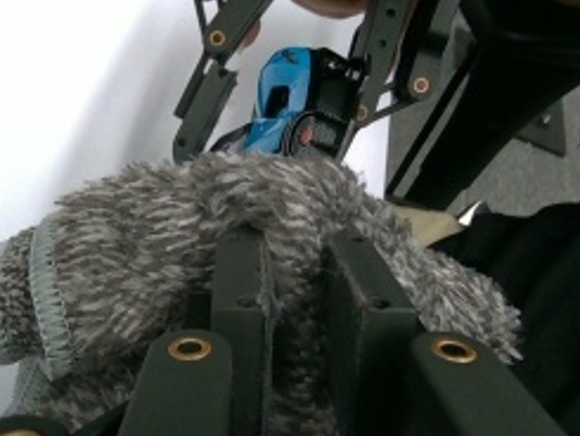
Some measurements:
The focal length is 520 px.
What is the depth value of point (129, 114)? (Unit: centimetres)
Its depth is about 27.3 cm.

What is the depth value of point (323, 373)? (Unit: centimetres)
Its depth is about 9.1 cm.

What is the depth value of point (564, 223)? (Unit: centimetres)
Its depth is about 43.7 cm.

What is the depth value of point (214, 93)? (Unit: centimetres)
Its depth is about 17.4 cm.

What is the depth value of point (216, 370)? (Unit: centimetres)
Its depth is about 6.2 cm.

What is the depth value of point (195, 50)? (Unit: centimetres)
Its depth is about 30.7 cm.

